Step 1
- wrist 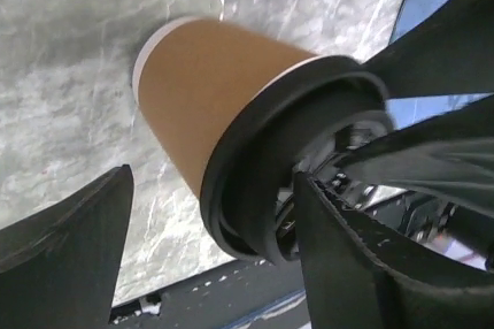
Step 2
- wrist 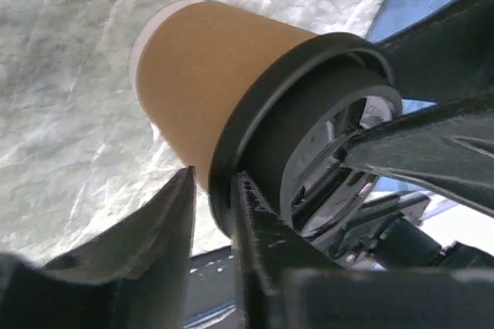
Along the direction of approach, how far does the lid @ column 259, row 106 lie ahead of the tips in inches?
0.3 inches.

